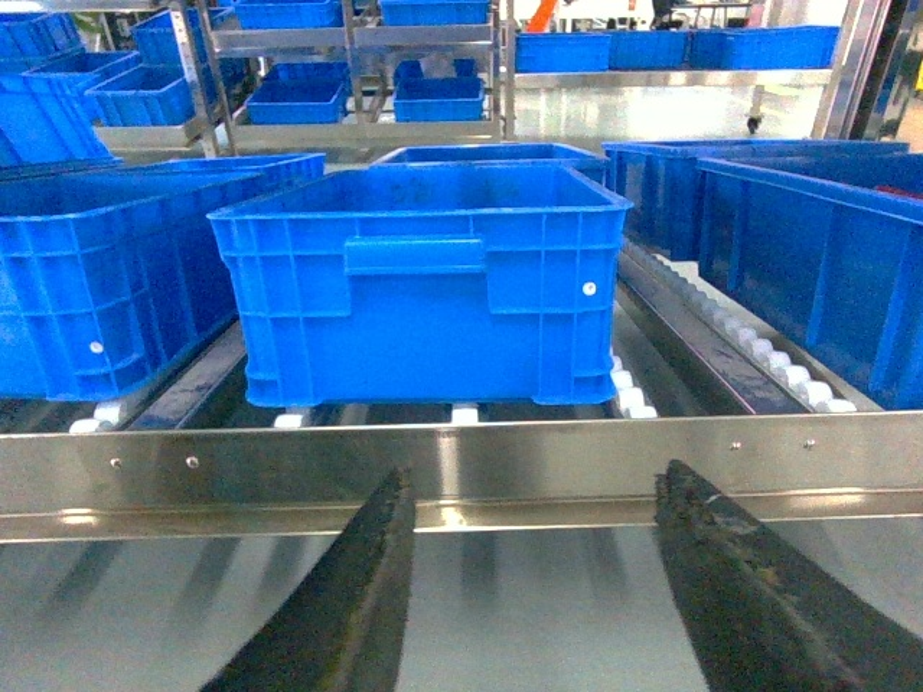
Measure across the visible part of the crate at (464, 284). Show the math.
Physical size ≈ 28.9 cm
Opposite edges: (235, 287), (614, 283)
Size in pixels = √((614 - 235)² + (287 - 283)²) = 379 px
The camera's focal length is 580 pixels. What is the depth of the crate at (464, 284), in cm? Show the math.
Depth = focal length × physical size / size in pixels = 580 × 28.9 / 379 = 44.2 cm
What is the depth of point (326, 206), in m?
0.701
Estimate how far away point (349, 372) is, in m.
0.464
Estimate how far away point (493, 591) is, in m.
0.712
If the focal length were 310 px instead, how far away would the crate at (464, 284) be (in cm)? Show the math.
Depth = focal length × physical size / size in pixels = 310 × 28.9 / 379 = 23.6 cm
